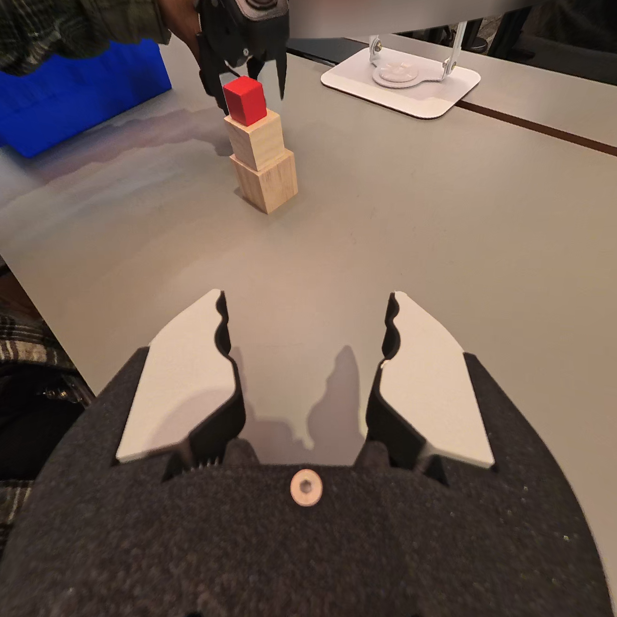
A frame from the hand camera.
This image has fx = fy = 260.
I'm checking: point (522,316) further than 510 millimeters from the camera?
no

point (268,229) or the smaller wooden cube seen at (256,141) nearer to camera
Reply in plain English.
Checking point (268,229) against the smaller wooden cube seen at (256,141), the one with less depth is the smaller wooden cube seen at (256,141).

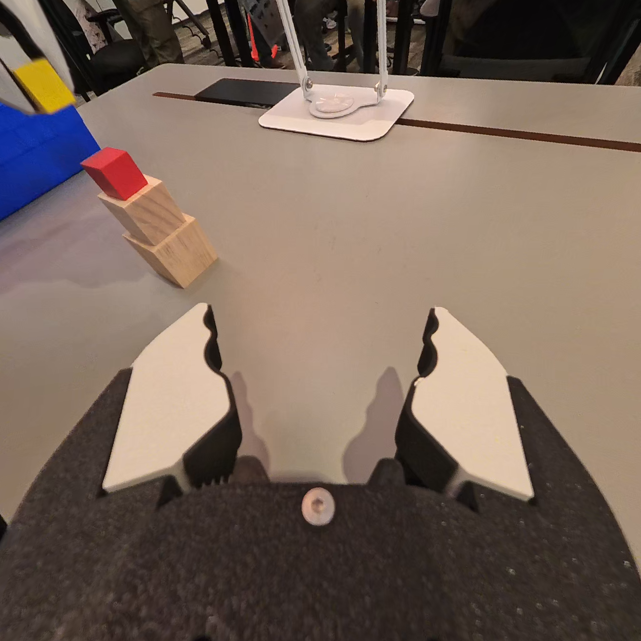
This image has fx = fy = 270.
I'm checking: point (427,141) further than 300 millimeters from the camera?
yes

the wide grey table seen at (451,242) or the white flat-based lamp stand seen at (381,114) nearer to camera
Reply in plain English.
Checking the wide grey table seen at (451,242) against the white flat-based lamp stand seen at (381,114), the one with less depth is the wide grey table.

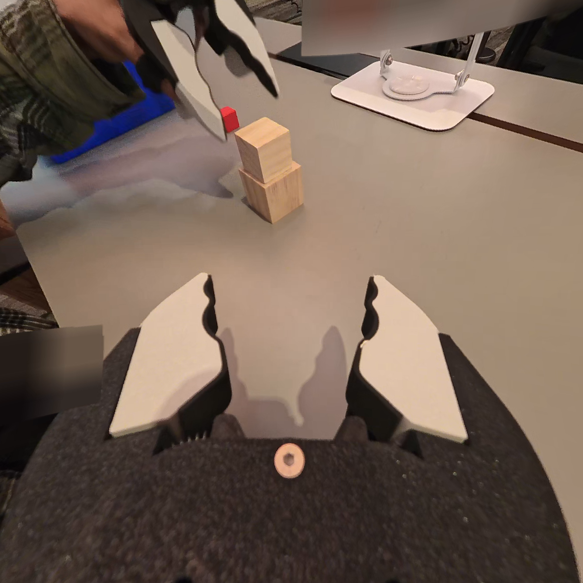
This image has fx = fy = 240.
I'm checking: the bigger cube seen at (274,195) further than 600 millimeters from the camera?
no

point (214,388) or point (111,28) nearer to camera
Reply in plain English.
Checking point (214,388) against point (111,28), the one with less depth is point (214,388).

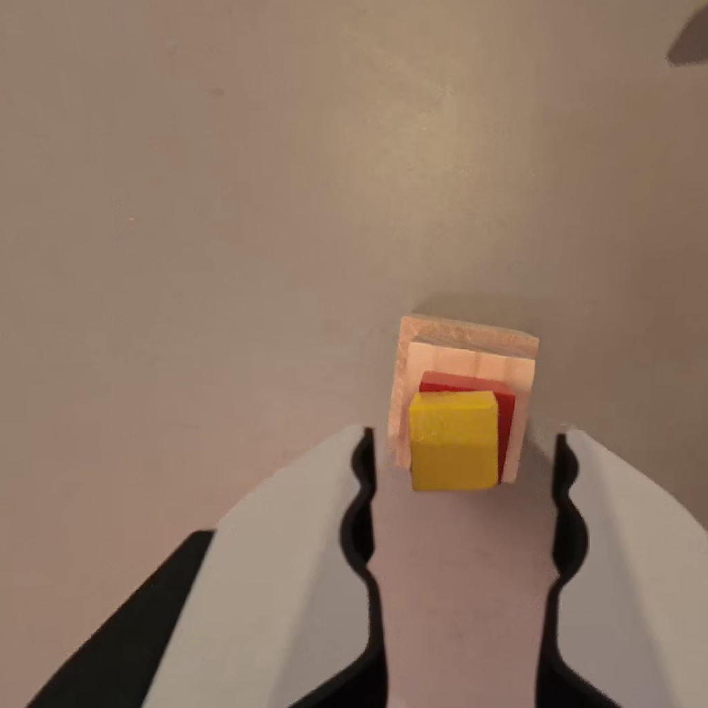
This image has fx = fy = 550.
I'm checking: point (561,336) further than 400 millimeters from the camera?
no

the wooden cubes seen at (469,348) or the yellow cube seen at (453,442) nearer to camera
Reply in plain English.
Checking the wooden cubes seen at (469,348) against the yellow cube seen at (453,442), the one with less depth is the yellow cube.

